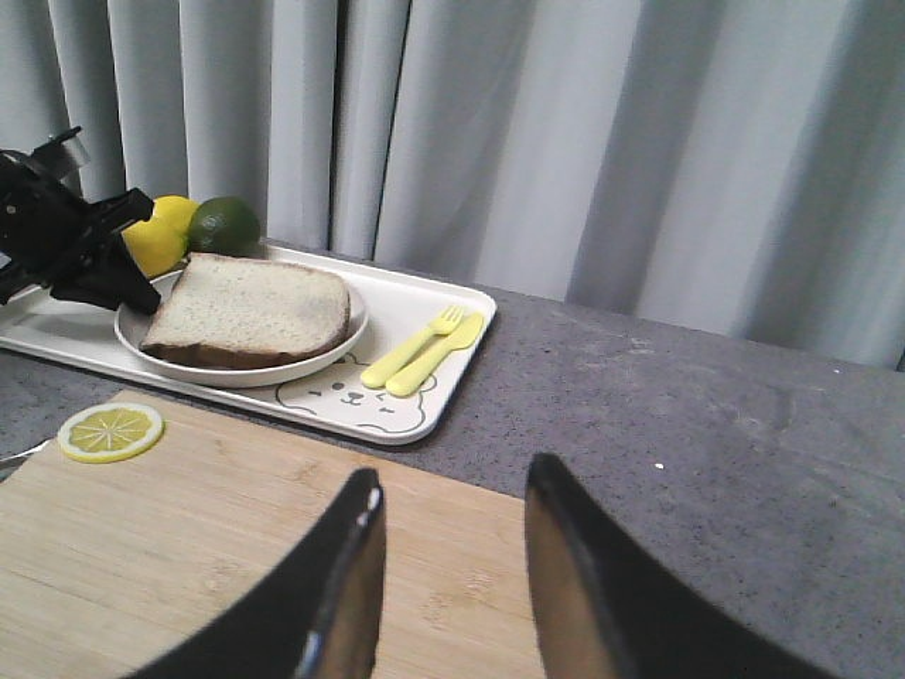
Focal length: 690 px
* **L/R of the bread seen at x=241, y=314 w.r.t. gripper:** left
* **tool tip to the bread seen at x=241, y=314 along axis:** 40 cm
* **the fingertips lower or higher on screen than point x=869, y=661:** higher
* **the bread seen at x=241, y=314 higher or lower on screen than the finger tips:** higher
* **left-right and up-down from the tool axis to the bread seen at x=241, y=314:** left by 16 cm, down by 11 cm
